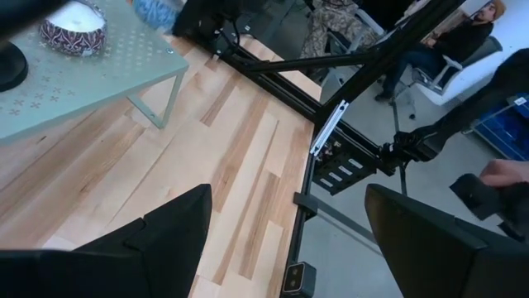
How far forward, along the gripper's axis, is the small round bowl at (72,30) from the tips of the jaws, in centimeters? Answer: Still 20.5 centimeters.
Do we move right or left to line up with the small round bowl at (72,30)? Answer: Easy: left.
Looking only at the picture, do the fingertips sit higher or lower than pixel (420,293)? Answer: The fingertips are higher in the picture.
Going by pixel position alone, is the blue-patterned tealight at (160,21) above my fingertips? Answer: Yes.
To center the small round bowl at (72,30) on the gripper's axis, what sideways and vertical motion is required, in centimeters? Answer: Shift 21.3 centimeters left and 8.2 centimeters up.
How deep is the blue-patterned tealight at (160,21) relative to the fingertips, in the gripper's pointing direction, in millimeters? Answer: About 291 millimeters, forward only.
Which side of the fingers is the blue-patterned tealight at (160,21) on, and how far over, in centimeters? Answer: About 15.0 centimeters left.
